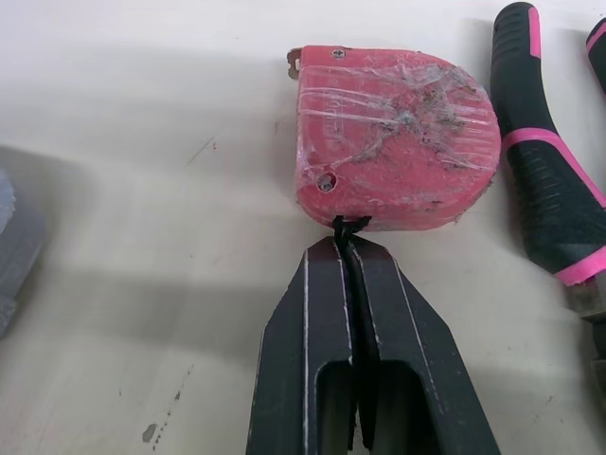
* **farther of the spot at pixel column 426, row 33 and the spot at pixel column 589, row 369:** the spot at pixel column 426, row 33
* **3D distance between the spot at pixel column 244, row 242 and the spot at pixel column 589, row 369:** 9.6 centimeters
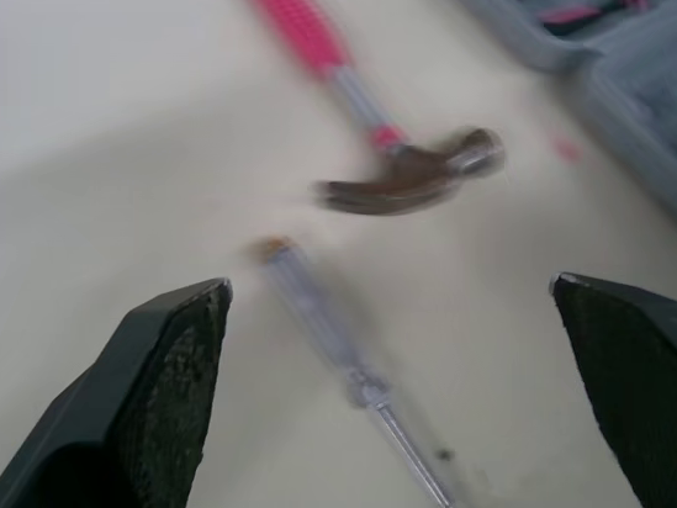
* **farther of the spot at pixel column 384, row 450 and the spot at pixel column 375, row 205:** the spot at pixel column 375, row 205
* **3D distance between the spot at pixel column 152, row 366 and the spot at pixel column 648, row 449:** 7.3 centimeters
